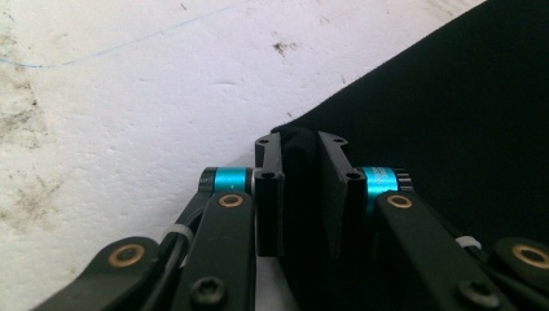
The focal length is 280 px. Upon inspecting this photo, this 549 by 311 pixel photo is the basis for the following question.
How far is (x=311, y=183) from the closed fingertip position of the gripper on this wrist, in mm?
16

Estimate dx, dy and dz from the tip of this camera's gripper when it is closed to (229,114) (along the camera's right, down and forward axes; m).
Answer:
(-0.030, -0.020, 0.013)

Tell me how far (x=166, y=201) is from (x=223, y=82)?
6.2 cm

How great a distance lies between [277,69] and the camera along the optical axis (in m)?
0.14

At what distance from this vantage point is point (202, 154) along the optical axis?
114mm

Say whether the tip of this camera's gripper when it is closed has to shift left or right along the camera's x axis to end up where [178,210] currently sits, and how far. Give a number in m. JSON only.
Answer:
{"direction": "left", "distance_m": 0.045}

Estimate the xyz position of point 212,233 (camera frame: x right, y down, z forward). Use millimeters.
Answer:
(-13, 16, 59)

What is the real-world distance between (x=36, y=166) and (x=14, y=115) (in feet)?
0.09

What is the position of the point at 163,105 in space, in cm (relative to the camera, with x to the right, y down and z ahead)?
(-4.8, -2.2, 12.2)

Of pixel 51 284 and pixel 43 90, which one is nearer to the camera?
pixel 51 284

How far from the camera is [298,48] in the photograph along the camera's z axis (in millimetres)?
151

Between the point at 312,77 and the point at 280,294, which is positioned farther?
the point at 312,77

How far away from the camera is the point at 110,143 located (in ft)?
0.36

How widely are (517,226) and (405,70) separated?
8.1cm

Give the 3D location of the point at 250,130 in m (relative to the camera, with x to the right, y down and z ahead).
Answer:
(-0.010, -0.011, 0.123)

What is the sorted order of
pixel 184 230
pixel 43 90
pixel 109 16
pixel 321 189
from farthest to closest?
pixel 109 16 > pixel 43 90 > pixel 321 189 > pixel 184 230

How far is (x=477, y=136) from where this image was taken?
4.86 inches

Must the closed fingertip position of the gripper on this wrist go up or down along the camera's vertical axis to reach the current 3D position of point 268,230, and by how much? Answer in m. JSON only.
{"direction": "down", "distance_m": 0.019}

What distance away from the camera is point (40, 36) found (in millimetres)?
130

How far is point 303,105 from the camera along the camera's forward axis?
13.2cm

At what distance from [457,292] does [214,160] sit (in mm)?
89

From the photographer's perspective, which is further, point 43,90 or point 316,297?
point 43,90

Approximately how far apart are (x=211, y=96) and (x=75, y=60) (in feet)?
0.21

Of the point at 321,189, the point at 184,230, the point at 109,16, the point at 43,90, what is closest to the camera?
the point at 184,230

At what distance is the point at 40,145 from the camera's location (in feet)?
0.35

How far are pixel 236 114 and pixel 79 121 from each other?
63 mm

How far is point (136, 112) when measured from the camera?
4.67 inches
